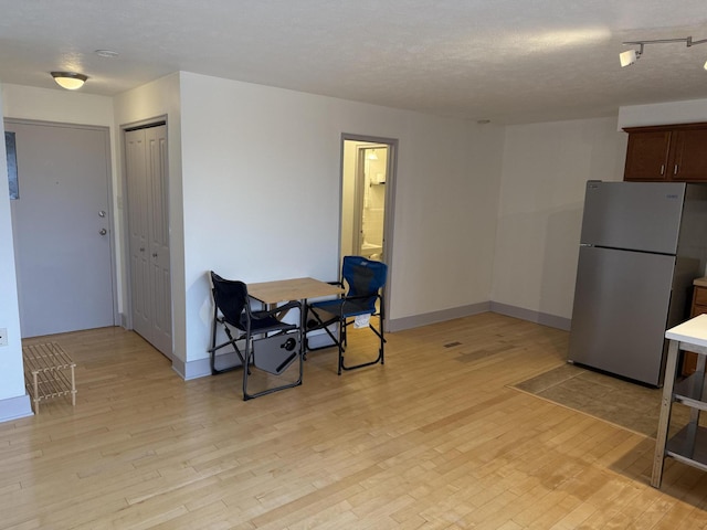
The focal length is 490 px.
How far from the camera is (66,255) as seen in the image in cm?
494

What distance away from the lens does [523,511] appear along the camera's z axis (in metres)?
2.51

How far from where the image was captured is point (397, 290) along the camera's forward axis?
5.48 meters

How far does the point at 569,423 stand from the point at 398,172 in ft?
9.70

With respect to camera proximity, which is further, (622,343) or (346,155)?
(346,155)

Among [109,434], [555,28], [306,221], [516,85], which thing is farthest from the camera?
[306,221]

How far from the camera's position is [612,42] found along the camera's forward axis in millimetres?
2629

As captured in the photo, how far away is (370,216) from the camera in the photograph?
6879mm

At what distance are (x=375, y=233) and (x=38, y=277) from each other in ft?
13.3

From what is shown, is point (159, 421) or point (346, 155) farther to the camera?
point (346, 155)

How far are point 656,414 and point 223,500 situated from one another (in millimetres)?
3134

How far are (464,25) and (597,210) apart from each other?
258 cm

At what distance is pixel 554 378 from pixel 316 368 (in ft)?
6.87

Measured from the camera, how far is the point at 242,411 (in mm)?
3494

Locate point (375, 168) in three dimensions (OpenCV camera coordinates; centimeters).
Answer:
(30, -133, 672)

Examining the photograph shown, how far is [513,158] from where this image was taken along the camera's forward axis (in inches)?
246

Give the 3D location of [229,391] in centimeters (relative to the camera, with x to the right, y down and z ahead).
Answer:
(-97, 98, 381)

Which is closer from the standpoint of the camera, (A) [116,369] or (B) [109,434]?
(B) [109,434]

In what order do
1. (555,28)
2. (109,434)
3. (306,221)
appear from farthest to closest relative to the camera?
(306,221) > (109,434) > (555,28)

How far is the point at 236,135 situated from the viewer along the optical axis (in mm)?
3986

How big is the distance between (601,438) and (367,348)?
7.39 ft

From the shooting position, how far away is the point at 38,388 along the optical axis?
12.0 ft

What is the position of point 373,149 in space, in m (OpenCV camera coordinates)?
(0.28, -1.57, 6.66)
